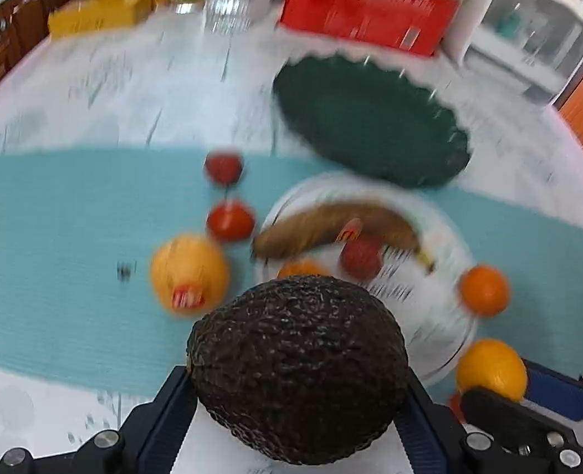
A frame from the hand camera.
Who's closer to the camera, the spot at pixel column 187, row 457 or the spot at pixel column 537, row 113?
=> In the comparison between the spot at pixel column 187, row 457 and the spot at pixel column 537, row 113, the closer to the camera is the spot at pixel column 187, row 457.
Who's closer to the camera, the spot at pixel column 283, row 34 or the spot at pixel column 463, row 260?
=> In the comparison between the spot at pixel column 283, row 34 and the spot at pixel column 463, row 260, the closer to the camera is the spot at pixel column 463, row 260.
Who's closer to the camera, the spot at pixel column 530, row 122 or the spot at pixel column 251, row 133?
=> In the comparison between the spot at pixel column 530, row 122 and the spot at pixel column 251, row 133, the closer to the camera is the spot at pixel column 251, row 133.
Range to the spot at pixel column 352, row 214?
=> The camera depth at the spot at pixel column 352, row 214 is 26.3 centimetres.
